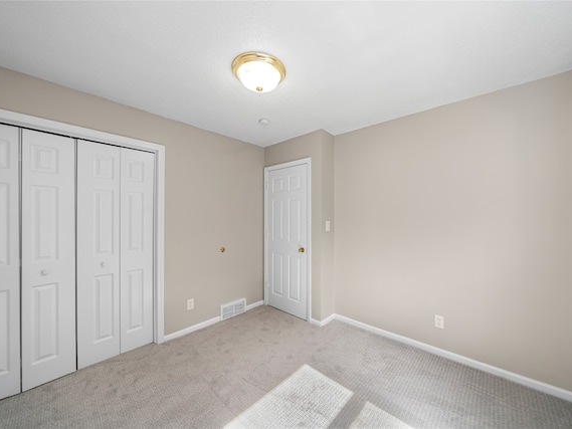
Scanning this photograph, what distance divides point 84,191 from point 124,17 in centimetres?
151

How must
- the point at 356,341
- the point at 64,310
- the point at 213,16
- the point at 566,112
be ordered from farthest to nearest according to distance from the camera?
the point at 356,341 → the point at 64,310 → the point at 566,112 → the point at 213,16

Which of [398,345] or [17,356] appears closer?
[17,356]

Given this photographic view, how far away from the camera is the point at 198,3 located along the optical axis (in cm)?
124

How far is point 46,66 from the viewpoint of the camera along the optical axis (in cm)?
180

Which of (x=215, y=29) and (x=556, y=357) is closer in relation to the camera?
(x=215, y=29)

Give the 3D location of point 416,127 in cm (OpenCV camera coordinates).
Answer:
(136, -90, 240)

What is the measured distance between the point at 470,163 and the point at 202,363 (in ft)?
10.00

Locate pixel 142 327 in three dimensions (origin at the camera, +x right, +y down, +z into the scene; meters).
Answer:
(-1.47, 1.16, 2.53)

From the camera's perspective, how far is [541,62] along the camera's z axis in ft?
5.20

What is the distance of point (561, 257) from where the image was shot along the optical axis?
167cm

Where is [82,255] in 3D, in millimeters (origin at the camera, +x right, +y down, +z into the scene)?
(-1787, 365, 2192)

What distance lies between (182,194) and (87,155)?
0.87 m

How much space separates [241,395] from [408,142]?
276 cm

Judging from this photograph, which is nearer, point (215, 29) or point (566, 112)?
point (215, 29)

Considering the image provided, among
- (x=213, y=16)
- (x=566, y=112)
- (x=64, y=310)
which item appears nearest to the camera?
(x=213, y=16)

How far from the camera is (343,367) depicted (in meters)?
2.13

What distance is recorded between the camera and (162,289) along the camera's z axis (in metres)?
2.60

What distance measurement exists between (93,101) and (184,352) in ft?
8.16

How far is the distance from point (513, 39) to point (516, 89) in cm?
67

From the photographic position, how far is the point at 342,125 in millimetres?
2801

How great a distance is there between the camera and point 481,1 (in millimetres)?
1162

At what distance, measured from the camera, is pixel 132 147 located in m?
2.45
